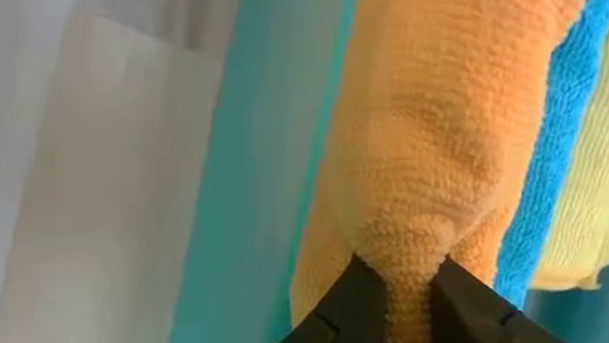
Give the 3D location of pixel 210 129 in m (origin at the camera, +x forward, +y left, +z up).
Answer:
(0.137, 0.026, 0.011)

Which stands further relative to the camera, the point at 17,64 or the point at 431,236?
the point at 17,64

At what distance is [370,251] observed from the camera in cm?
9.3

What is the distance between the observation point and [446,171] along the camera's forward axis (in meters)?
0.094

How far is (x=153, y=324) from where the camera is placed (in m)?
0.142

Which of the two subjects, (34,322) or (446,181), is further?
(34,322)

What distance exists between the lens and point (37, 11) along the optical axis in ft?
0.372

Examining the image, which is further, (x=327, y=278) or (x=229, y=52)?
(x=229, y=52)

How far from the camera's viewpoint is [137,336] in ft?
0.461

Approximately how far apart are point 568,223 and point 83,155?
170 millimetres

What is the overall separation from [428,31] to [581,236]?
0.140 metres

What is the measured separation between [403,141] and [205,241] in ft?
0.241

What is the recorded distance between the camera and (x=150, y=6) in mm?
124

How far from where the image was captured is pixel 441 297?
8.1cm

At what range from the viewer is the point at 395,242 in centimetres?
9.1

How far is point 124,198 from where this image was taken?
0.131 meters

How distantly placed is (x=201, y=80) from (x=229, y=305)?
0.226ft

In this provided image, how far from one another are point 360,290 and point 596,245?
167 mm

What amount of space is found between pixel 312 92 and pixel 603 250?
0.156 meters

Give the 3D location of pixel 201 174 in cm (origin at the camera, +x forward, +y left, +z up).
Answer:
(13.9, 2.9, -0.1)

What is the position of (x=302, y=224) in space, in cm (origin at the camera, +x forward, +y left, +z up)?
(15.8, 0.0, -1.7)
